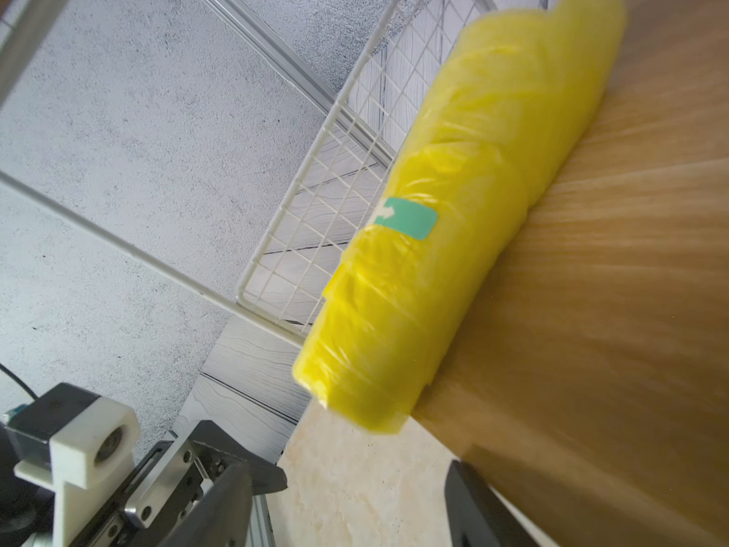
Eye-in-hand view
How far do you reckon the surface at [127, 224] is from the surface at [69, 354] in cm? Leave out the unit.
22.4
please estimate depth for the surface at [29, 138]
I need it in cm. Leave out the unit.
43.8
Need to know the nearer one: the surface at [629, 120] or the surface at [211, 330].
surface at [629, 120]
